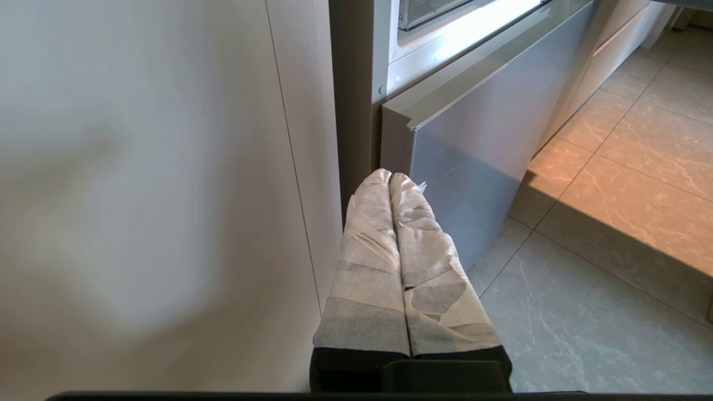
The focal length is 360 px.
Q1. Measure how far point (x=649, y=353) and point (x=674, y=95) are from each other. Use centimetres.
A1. Point (x=674, y=95) lies at a distance from point (x=649, y=353) of about 147.8cm.

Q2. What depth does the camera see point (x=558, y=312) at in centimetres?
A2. In this image, the depth of point (x=558, y=312) is roughly 107.1cm.

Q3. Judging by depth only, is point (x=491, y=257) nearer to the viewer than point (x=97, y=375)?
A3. No

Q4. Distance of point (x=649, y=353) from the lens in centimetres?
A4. The depth of point (x=649, y=353) is 99.2cm.

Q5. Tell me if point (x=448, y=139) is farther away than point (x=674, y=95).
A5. No

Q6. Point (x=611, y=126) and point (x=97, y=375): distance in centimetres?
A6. Straight-line distance, point (x=611, y=126) to point (x=97, y=375): 198.9cm.

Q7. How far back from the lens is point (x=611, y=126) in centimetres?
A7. Point (x=611, y=126) lies at roughly 165.1cm from the camera.

